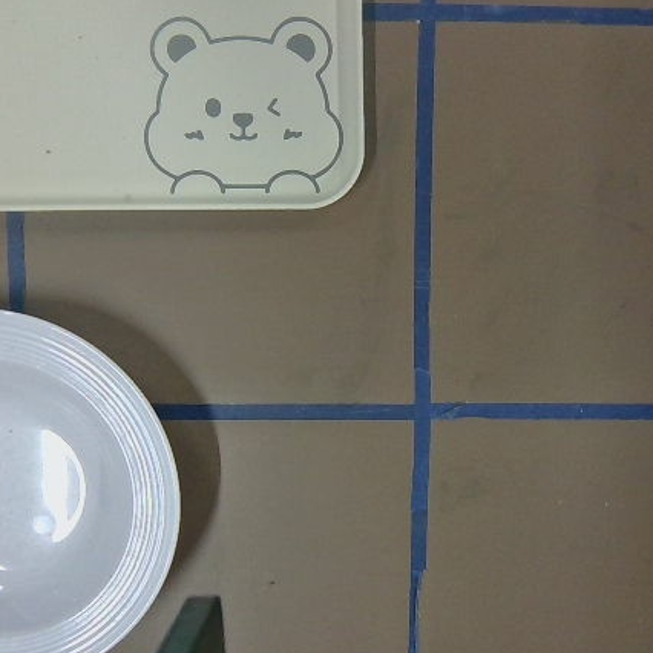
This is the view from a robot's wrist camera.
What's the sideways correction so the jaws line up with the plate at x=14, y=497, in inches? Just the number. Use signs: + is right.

-9

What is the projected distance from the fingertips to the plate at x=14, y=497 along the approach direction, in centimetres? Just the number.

27

